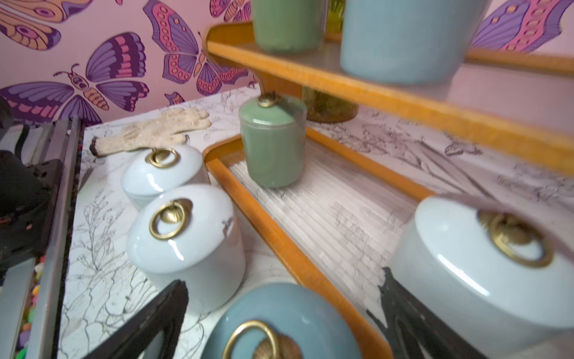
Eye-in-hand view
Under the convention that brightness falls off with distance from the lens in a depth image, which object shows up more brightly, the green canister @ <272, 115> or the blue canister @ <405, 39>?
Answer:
The blue canister
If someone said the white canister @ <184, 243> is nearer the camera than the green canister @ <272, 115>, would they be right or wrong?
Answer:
Right
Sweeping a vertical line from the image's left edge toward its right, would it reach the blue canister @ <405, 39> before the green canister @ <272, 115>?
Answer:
No
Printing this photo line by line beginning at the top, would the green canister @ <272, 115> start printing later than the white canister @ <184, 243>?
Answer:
No
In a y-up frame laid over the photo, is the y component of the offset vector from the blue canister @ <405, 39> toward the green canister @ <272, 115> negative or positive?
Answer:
Negative
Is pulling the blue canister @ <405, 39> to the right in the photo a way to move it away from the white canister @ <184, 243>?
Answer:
Yes
